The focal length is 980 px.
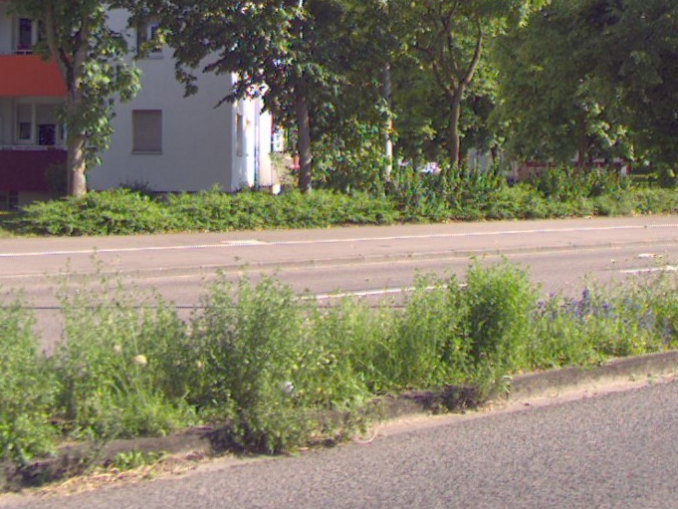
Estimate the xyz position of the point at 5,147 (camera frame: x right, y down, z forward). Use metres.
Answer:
(-9.64, -2.91, 27.37)

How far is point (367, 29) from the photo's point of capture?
75.2 ft

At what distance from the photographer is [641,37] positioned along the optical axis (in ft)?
89.2

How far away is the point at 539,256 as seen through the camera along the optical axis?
51.9 feet

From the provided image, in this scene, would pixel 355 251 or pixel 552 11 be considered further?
pixel 552 11

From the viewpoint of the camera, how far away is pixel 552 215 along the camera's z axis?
958 inches

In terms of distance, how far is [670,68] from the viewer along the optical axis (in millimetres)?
29568

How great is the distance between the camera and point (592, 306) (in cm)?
735

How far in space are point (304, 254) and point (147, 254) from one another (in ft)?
8.08

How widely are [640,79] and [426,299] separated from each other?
86.4 ft

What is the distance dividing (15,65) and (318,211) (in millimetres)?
11191

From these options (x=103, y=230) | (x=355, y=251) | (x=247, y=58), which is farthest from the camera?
(x=247, y=58)

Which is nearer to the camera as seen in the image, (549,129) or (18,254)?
(18,254)

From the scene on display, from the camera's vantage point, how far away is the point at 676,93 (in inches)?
1158

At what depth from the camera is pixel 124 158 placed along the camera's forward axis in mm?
27759

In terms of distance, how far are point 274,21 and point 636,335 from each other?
14.8 metres

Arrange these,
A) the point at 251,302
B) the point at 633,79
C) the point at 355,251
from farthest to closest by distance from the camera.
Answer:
the point at 633,79
the point at 355,251
the point at 251,302

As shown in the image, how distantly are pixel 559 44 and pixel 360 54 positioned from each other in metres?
7.48

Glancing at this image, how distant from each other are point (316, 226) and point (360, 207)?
2.89 meters

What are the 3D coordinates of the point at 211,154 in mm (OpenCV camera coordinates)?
(-3693, -2727, 27806)

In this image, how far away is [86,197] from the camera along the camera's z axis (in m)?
18.7

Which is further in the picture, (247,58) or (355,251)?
(247,58)

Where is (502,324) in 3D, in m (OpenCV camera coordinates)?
(0.98, 0.40, 6.24)
